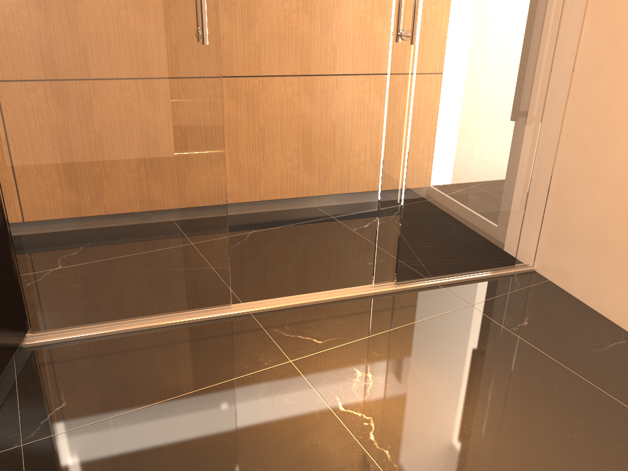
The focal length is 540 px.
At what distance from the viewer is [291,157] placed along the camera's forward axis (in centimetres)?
369

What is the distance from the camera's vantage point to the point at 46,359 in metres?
2.23

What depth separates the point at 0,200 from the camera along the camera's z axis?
2096 mm

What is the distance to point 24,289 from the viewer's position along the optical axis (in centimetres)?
225

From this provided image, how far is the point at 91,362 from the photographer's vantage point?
7.29 feet

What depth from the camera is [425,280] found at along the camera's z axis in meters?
2.87

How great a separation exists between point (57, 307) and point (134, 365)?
44cm

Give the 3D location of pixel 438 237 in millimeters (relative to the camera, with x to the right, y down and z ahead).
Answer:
(640, 11, 2789)

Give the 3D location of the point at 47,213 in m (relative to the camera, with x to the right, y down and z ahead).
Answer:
(-1.06, -0.09, 2.16)

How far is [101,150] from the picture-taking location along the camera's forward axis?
213 cm

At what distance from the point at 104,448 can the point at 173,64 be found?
1404 millimetres

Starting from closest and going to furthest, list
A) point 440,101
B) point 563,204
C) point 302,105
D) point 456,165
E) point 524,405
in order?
point 524,405
point 440,101
point 456,165
point 563,204
point 302,105

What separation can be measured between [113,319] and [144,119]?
905mm

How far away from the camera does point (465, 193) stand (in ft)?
8.97

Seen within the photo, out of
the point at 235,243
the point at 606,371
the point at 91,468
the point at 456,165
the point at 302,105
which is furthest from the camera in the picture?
the point at 302,105

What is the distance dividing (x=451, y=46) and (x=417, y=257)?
1026 mm

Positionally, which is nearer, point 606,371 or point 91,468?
point 91,468

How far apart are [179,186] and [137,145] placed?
24 centimetres

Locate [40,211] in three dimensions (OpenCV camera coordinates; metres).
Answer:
(-1.08, -0.09, 2.15)

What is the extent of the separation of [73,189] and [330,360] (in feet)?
4.08

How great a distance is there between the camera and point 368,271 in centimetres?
303
